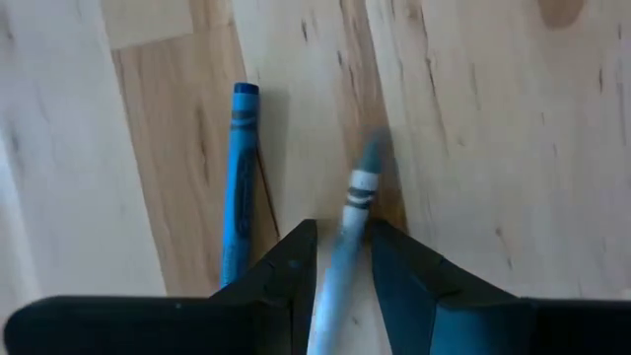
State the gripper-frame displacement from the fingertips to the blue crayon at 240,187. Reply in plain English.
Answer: The displacement from the fingertips to the blue crayon at 240,187 in the end-effector frame is 1.3 in left, 0.8 in up and 0.2 in back.
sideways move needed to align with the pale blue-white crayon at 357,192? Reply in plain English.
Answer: The left-right offset of the pale blue-white crayon at 357,192 with respect to the end effector is 0.1 in right.
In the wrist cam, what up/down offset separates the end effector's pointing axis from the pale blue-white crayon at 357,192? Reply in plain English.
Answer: In the gripper frame, the vertical correction needed to align with the pale blue-white crayon at 357,192 is 0.7 in up.
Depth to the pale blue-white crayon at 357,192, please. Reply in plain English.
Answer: By my estimate, the pale blue-white crayon at 357,192 is 4.0 in from the camera.
